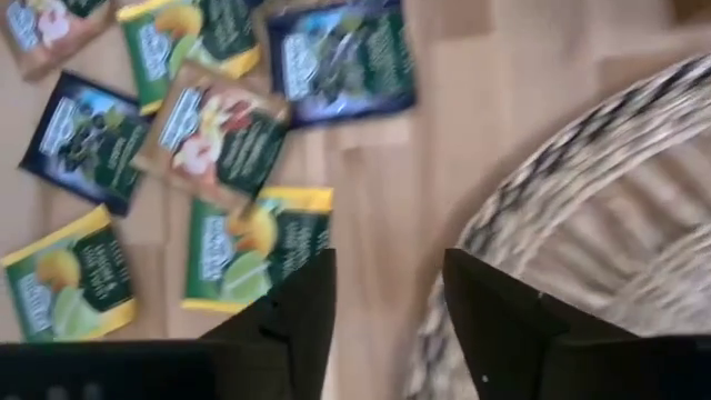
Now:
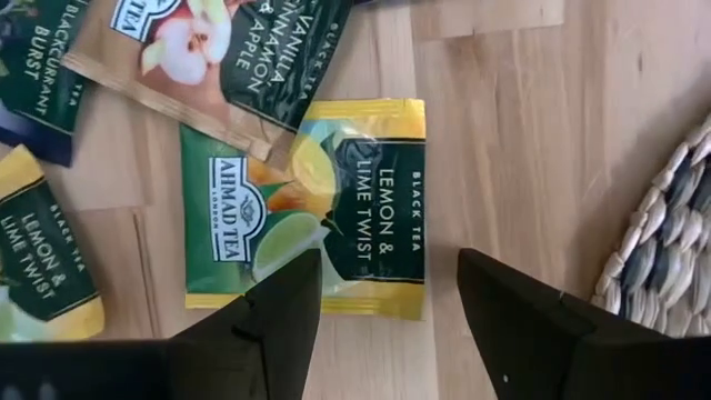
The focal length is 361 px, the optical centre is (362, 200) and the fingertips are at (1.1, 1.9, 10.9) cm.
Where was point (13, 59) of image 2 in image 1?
[104, 156]
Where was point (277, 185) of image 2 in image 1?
[242, 234]
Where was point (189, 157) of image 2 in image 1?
[194, 215]
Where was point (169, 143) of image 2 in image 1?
[183, 206]
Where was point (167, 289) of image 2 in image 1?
[173, 295]
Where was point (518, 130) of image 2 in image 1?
[383, 205]
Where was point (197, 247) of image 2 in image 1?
[193, 269]
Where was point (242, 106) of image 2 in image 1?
[226, 186]
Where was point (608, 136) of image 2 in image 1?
[436, 211]
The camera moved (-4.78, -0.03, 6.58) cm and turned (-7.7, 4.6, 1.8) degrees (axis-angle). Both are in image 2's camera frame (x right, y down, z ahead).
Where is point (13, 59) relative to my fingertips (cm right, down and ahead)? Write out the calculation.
Same point in image 1: (104, 156)
Lens distortion: small
Corrected for the turn = (104, 156) rotated by (7.7, -4.6, -1.8) degrees = (48, 110)
Shift in y = 110 - 59 = 51 px
Pixels from centre = 110 - 200 = -90 px
Depth = (focal length * move down - pixels from centre * move ahead) / shift = (361 * (-0.03) - (-90) * 6.58) / 51 = (-10.83 - (-592.2)) / 51 = 581.37 / 51 = 11.4 cm
Right of the camera: about -11.2 cm
Down from the camera: about -4.5 cm
From the fingertips = (right, down, depth) - fingertips = (-11.2, -4.5, 11.4) - (1.1, 1.9, 10.9) = (-12.3, -6.4, 0.5) cm
If I closed now, would that point be between the fingertips? no
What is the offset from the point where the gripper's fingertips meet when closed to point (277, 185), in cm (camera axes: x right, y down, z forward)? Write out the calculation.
Same point in image 1: (242, 234)
Lens distortion: small
Corrected for the turn = (242, 234) rotated by (7.7, -4.6, -1.8) degrees = (210, 190)
Shift in x = 210 - 277 = -67 px
Pixels from centre = 210 - 362 = -152 px
Depth = (focal length * move right - pixels from centre * move ahead) / shift = (361 * (-4.78) - (-152) * 6.58) / (-67) = (-1725.58 - (-1000.16)) / (-67) = -725.42 / (-67) = 10.8 cm
Right of the camera = (x - centre x) * depth / focal length = (277 - 362) * 10.8 / 361 = -2.5 cm
Down from the camera = (y - centre y) * depth / focal length = (185 - 200) * 10.8 / 361 = -0.4 cm
From the fingertips = (right, down, depth) - fingertips = (-2.5, -0.4, 10.8) - (1.1, 1.9, 10.9) = (-3.6, -2.3, -0.1) cm
If I closed now, would that point be between the fingertips? no
